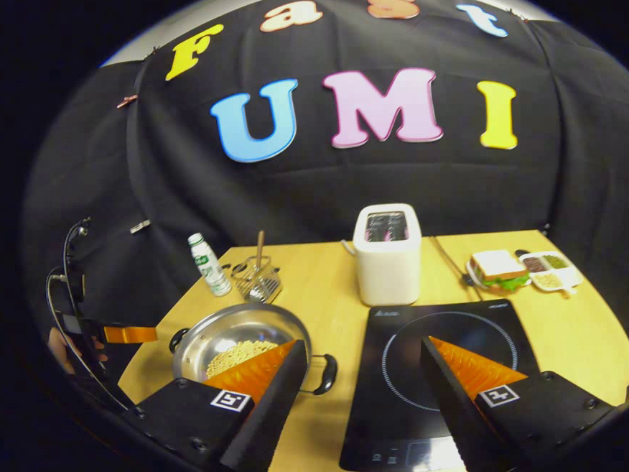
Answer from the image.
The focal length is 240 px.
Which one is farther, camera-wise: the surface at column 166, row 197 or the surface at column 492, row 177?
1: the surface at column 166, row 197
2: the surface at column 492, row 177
1

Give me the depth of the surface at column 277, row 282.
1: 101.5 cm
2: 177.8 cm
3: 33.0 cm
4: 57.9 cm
4

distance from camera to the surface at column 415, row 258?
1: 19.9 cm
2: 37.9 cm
2

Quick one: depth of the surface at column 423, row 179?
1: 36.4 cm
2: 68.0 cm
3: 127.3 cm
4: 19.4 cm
2

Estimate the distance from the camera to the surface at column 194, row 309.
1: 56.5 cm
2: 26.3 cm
1

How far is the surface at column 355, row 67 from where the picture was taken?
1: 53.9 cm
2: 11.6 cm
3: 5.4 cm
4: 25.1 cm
1

